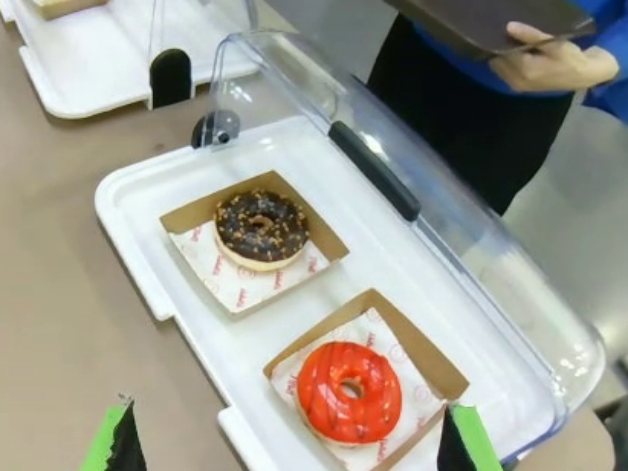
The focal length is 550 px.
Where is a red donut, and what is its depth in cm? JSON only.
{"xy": [350, 398], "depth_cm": 43.9}
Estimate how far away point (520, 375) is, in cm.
52.0
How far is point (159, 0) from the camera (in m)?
0.57
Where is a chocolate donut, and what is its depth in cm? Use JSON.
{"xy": [263, 230], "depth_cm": 53.6}
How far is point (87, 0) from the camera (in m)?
0.76
